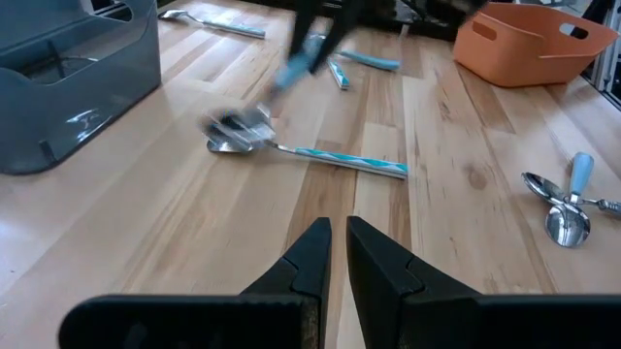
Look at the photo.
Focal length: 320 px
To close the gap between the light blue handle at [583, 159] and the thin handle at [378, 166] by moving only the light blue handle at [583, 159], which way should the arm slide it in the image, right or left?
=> Left.
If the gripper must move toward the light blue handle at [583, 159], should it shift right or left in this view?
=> Right.
